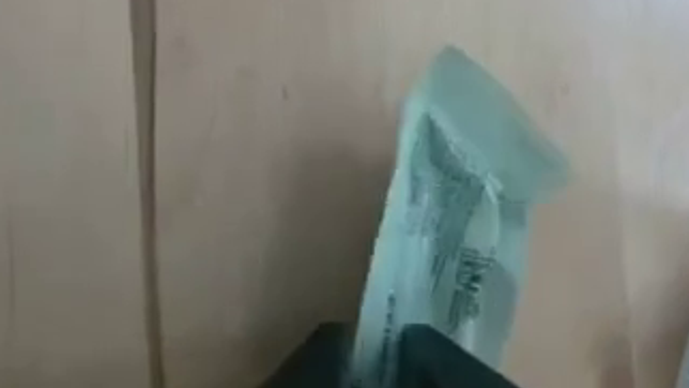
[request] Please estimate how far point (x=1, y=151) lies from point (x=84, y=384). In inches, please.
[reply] 1.4
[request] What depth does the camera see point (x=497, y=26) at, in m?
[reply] 0.127
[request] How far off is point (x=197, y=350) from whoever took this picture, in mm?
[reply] 101
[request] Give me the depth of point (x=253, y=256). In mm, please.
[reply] 106
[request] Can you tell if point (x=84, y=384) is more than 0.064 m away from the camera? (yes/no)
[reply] yes
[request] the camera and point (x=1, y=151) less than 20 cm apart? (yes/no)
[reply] yes
